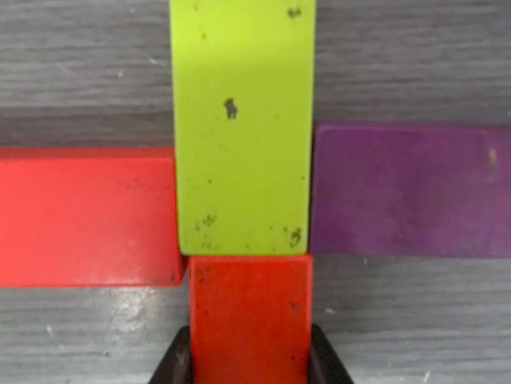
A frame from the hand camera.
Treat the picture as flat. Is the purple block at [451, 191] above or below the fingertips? above
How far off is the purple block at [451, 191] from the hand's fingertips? ~6.4 centimetres
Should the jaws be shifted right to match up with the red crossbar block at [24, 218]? no
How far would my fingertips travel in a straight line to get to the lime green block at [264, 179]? ~5.2 centimetres
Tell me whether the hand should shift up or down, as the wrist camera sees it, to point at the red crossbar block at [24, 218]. up
